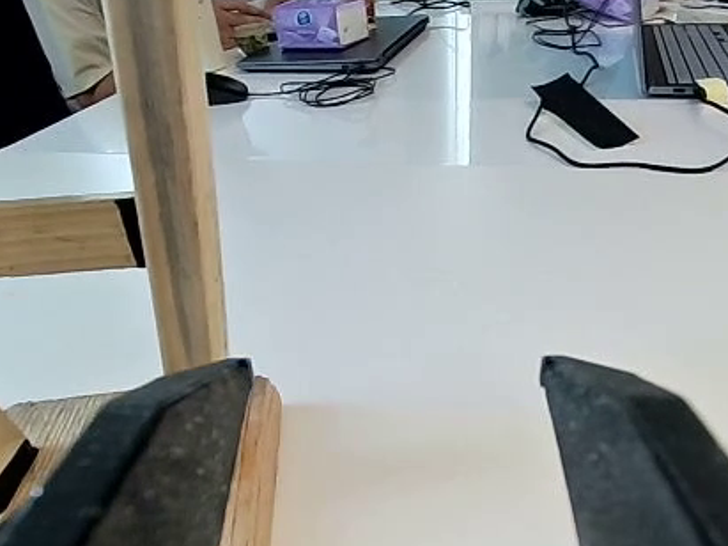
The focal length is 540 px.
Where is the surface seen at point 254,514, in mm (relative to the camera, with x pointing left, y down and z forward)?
(43, 95, 207)

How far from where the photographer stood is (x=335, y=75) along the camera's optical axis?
0.823 metres

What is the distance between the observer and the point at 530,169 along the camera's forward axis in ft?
1.644

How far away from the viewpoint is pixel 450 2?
1.183 metres

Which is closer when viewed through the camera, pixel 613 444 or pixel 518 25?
pixel 613 444

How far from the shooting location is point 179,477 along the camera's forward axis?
7.2 cm

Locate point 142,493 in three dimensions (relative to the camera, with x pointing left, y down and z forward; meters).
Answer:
(0.026, 0.026, 0.064)

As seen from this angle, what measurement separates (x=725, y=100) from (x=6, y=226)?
66.8cm

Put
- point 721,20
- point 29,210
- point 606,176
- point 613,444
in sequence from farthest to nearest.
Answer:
point 721,20 > point 606,176 > point 29,210 > point 613,444

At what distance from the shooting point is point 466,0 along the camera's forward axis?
1.187m

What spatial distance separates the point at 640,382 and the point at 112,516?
0.071 meters

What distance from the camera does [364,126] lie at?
0.643 m

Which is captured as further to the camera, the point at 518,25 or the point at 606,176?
the point at 518,25

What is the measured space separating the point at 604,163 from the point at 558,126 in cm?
9.9

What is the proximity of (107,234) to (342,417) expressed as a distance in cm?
14.4

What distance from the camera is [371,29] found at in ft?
3.128

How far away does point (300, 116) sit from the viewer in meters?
0.698

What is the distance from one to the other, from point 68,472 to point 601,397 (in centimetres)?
7.0

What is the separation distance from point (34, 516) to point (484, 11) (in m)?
1.185

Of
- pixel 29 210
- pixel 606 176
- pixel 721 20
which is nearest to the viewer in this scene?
pixel 29 210

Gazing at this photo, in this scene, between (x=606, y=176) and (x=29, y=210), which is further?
(x=606, y=176)

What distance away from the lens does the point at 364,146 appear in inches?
23.39

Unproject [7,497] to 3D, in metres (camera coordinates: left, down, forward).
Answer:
(0.150, 0.095, 0.232)
